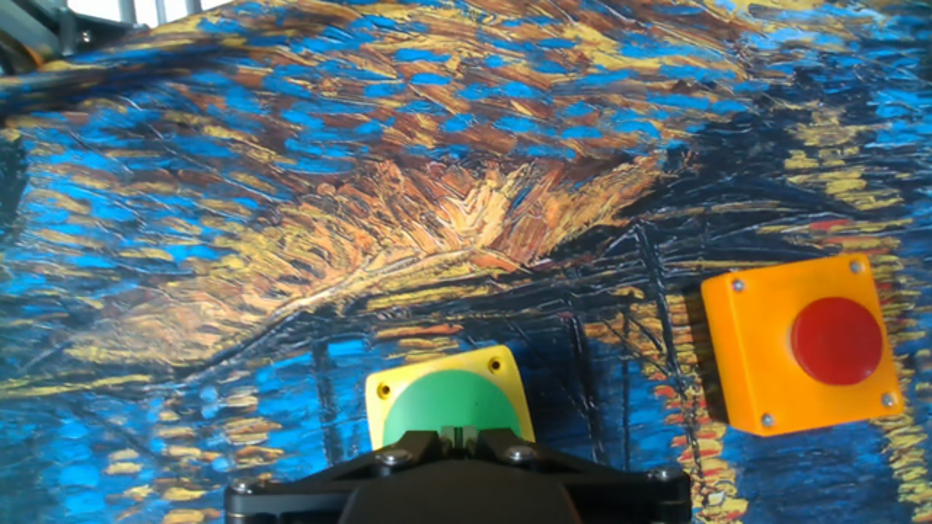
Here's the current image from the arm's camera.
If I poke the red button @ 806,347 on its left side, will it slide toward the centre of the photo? no
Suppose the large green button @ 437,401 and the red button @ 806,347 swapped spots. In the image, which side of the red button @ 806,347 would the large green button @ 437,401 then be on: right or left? right
